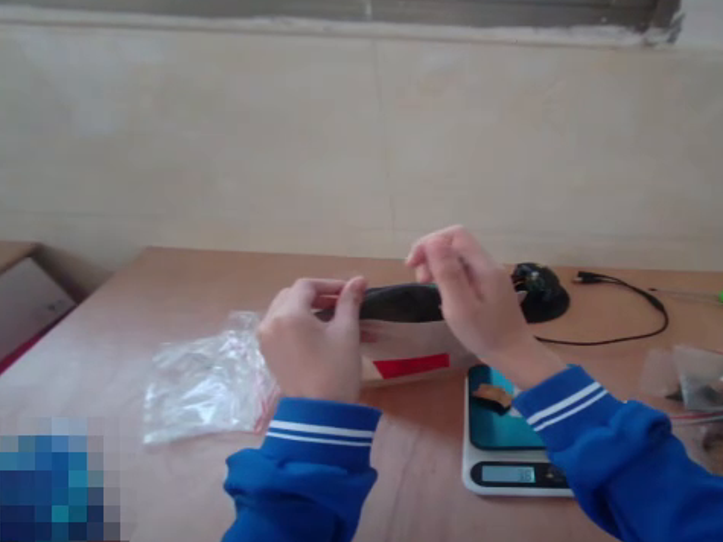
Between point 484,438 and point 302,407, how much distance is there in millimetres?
221

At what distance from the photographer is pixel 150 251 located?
33.23 inches

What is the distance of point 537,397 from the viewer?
0.917 feet

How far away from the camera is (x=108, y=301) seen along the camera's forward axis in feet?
2.44

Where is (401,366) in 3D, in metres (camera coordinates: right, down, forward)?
(0.036, 0.114, 0.429)

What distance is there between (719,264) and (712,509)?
58.9 centimetres

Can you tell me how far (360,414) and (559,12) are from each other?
1.736 ft

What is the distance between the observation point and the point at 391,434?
0.47 metres

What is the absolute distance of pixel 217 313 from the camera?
698mm

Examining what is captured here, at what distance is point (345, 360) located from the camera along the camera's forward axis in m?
0.32

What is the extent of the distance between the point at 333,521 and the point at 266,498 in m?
0.05

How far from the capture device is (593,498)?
0.25 meters

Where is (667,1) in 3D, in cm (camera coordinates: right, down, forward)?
(29.2, -34.4, 45.0)

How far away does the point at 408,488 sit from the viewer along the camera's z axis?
0.42 metres

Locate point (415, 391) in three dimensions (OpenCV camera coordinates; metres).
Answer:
(0.057, 0.172, 0.507)

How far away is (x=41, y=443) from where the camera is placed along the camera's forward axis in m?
0.47
